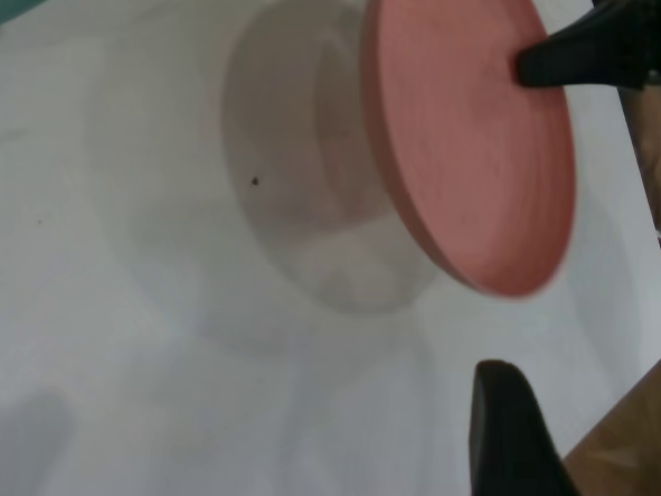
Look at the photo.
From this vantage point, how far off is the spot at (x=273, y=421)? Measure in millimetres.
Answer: roughly 350 mm
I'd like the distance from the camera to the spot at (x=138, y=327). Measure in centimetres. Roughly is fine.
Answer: roughly 31 cm
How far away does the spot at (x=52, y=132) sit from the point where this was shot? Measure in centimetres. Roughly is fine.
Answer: roughly 31 cm
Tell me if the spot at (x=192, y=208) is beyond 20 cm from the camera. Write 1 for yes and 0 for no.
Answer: 1
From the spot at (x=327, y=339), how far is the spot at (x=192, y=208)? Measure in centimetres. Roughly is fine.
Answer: roughly 10 cm
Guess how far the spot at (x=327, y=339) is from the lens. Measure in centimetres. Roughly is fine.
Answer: roughly 38 cm
